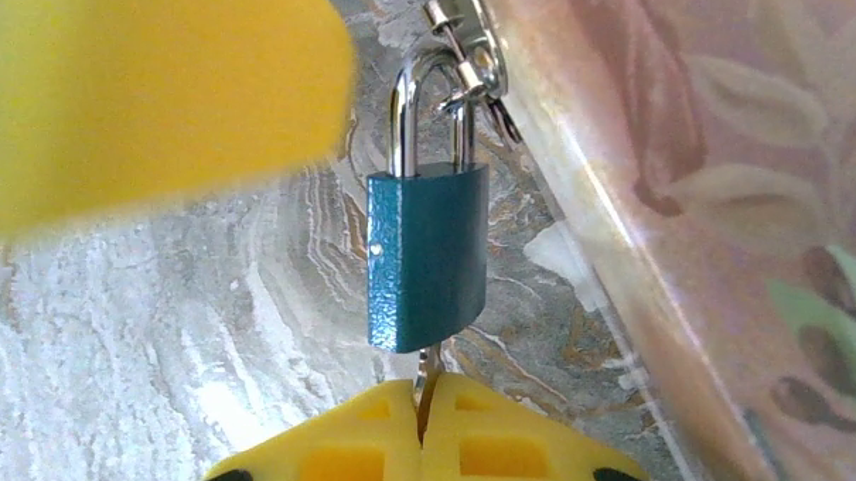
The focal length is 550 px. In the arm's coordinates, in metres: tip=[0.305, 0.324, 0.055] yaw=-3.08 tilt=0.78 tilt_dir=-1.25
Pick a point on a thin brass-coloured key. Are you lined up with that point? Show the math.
Thin brass-coloured key: pixel (423, 391)
Spot straight below the gripper: (460, 398)
Gap right in the image ≈ 0.003 m
Gap up in the image ≈ 0.004 m
Image right, in the arm's axes = (cos(yaw), sin(yaw)) = (cos(-3.08), sin(-3.08)) = (-0.998, -0.062)
Image up, in the arm's axes = (-sin(yaw), cos(yaw)) = (0.062, -0.998)
Move = gap right × image right + gap up × image up = 0.003 × (-0.998, -0.062) + 0.004 × (0.062, -0.998) = (-0.003, -0.004) m
Goal = tip + move = (0.305, 0.324) + (-0.003, -0.004) = (0.302, 0.320) m
Length of the move = √((-0.003)² + (-0.004)²) = 0.005 m
Lined up (within 0.02 m)? 0.005 < 0.02, so yes
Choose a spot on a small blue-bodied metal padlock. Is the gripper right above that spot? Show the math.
Small blue-bodied metal padlock: pixel (428, 258)
Spot straight below the gripper: (460, 398)
Gap right in the image ≈ 0.007 m (measured in the arm's xy plane; from this camera angle, the point appears left of the landing spot)
Gap up in the image ≈ 0.022 m
Image right, in the arm's axes = (cos(yaw), sin(yaw)) = (cos(-3.08), sin(-3.08)) = (-0.998, -0.062)
Image up, in the arm's axes = (-sin(yaw), cos(yaw)) = (0.062, -0.998)
Move = gap right × image right + gap up × image up = 0.007 × (-0.998, -0.062) + 0.022 × (0.062, -0.998) = (-0.006, -0.022) m
Goal = tip + move = (0.305, 0.324) + (-0.006, -0.022) = (0.299, 0.302) m
Length of the move = √((-0.006)² + (-0.022)²) = 0.023 m
Lined up (within 0.02 m)? 0.023 ≥ 0.02, so no
